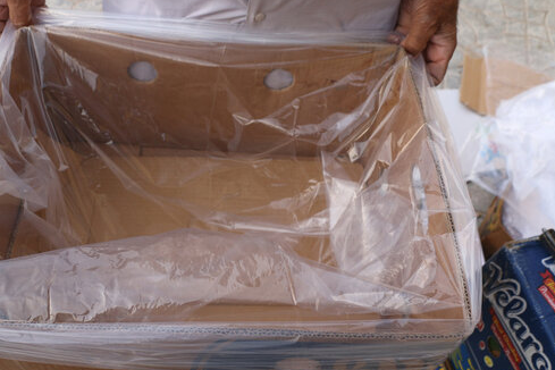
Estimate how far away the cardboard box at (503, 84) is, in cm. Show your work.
Opposite edges: (461, 79), (550, 79)
Real span ≈ 24.1 cm
Span in pixels = 550 − 461 = 89 px
Focal length ≈ 480 px
Distance from the camera = focal length × real span ÷ span in pixels = 480 × 24.1 ÷ 89 = 130.0 cm
